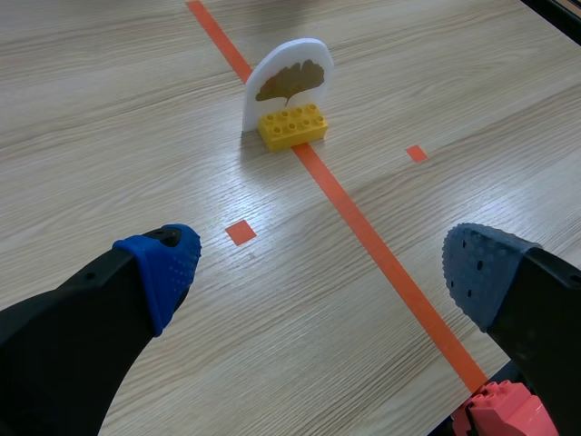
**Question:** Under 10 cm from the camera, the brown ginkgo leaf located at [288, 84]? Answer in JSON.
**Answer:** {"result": false}

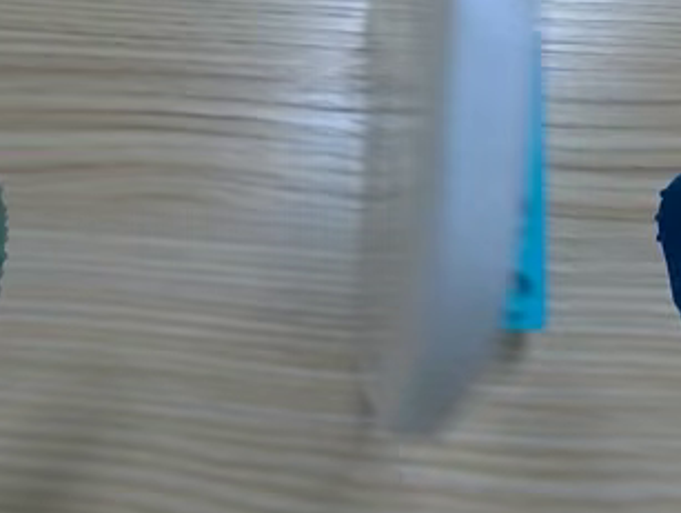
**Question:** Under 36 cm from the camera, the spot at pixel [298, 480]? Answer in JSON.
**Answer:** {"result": true}

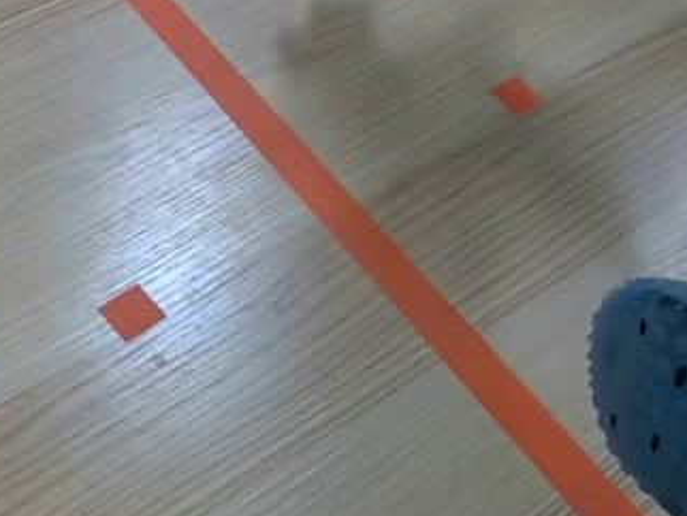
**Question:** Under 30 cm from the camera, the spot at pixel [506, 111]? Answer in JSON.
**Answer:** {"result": false}

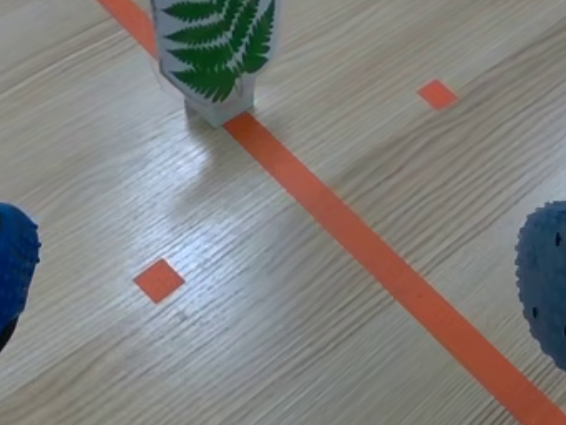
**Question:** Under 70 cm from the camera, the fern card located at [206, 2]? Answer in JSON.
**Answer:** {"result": true}

